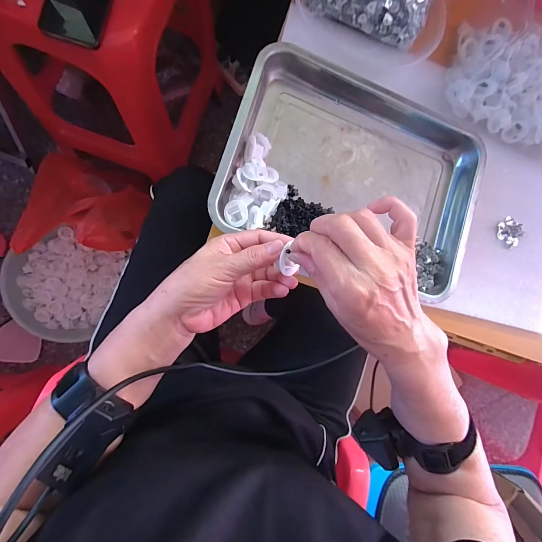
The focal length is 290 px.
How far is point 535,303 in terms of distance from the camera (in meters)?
0.49

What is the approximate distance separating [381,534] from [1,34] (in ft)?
2.82

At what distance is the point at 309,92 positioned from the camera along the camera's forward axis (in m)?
0.43

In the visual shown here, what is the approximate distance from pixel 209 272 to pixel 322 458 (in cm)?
30.1

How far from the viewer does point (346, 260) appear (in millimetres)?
222

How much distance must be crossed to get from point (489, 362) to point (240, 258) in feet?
2.90

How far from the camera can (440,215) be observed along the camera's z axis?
0.46 metres

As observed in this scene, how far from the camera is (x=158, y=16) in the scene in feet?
1.63

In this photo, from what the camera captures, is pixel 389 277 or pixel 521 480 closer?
pixel 389 277

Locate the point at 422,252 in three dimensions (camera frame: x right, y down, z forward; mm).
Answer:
(238, -30, 458)

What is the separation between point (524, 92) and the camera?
456mm

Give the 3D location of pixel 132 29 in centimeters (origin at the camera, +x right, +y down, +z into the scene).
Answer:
(-22.1, -38.5, 45.8)

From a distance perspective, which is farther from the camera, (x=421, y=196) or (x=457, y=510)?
(x=421, y=196)

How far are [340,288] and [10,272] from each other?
3.183 feet

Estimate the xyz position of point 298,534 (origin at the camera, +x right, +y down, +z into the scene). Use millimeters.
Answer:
(19, 186, 209)

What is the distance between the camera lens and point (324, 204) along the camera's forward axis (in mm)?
432

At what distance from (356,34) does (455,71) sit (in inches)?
6.78

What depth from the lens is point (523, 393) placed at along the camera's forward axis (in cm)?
76.4

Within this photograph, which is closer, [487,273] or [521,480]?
[487,273]

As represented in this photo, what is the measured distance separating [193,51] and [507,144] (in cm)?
91.7

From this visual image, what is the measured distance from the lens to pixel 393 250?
0.23m

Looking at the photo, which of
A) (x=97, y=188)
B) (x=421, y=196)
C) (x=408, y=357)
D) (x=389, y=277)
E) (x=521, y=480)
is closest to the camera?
(x=389, y=277)

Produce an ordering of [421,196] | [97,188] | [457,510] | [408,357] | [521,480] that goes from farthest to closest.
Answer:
1. [97,188]
2. [521,480]
3. [421,196]
4. [457,510]
5. [408,357]
